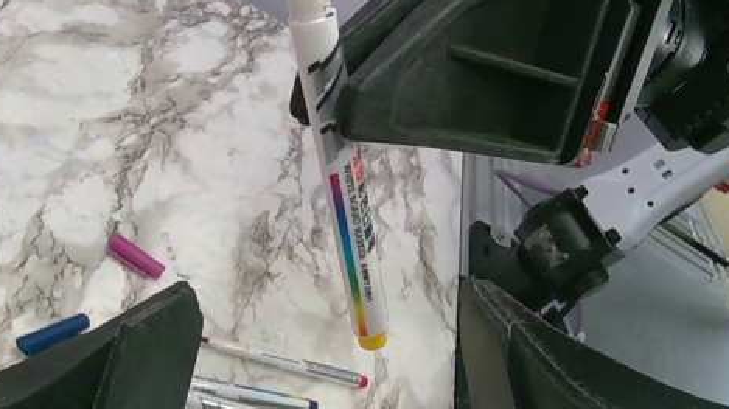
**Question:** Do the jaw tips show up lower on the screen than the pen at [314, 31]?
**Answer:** yes

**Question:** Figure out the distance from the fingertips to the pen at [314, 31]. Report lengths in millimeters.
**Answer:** 63

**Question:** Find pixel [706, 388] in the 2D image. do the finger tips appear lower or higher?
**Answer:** higher

